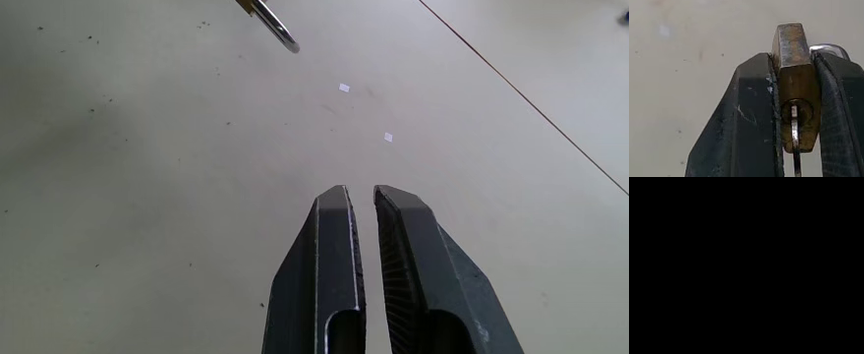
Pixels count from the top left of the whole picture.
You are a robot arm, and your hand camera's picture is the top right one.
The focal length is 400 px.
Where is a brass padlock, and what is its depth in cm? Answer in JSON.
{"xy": [798, 93], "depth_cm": 9.2}
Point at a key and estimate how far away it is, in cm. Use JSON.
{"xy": [795, 156], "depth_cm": 9.3}
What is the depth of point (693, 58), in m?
0.169
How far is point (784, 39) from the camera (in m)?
0.103
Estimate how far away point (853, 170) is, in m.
0.062
